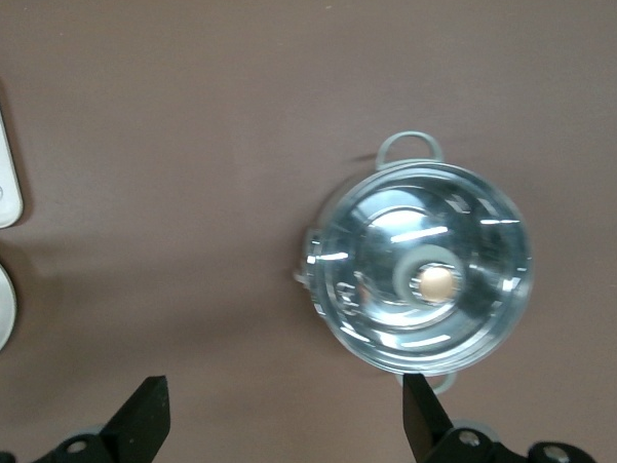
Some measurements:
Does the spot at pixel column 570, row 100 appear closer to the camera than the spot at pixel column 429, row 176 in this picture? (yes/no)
No
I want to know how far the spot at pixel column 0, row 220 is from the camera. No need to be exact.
22 in
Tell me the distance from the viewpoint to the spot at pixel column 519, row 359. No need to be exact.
23 in
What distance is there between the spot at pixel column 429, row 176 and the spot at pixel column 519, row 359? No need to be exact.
14 in
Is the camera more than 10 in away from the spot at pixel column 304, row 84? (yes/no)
Yes
